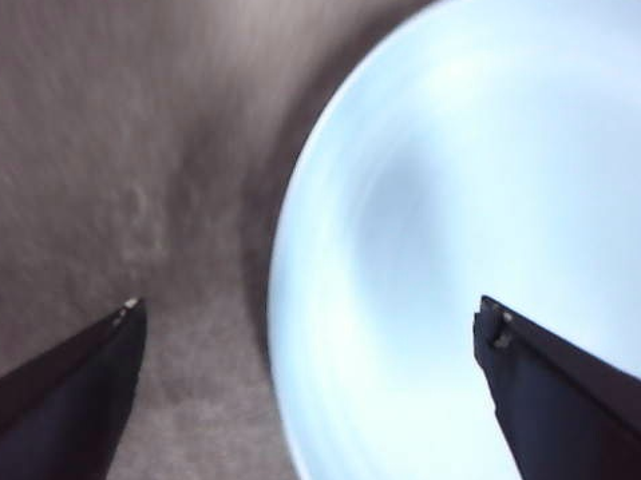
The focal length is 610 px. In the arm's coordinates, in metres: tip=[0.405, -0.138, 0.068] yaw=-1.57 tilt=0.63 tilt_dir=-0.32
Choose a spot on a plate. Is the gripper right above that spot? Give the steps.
Plate: pixel (522, 151)
Spot straight below the gripper: (281, 324)
Error right in the picture ≈ 0.083 m
Error up in the picture ≈ 0.057 m
Picture right, in the arm's axes = (cos(yaw), sin(yaw)) = (cos(-1.57), sin(-1.57)) = (0.001, -1.000)
Picture up, in the arm's axes = (-sin(yaw), cos(yaw)) = (1.000, 0.001)
Move = error right × picture right + error up × picture up = 0.083 × (0.001, -1.000) + 0.057 × (1.000, 0.001) = (0.057, -0.083) m
New position = tip + move = (0.405, -0.138) + (0.057, -0.083) = (0.462, -0.221) m
Distance to move = √(0.057² + (-0.083)²) = 0.101 m
Lined up (within 0.02 m)? 0.101 ≥ 0.02, so no
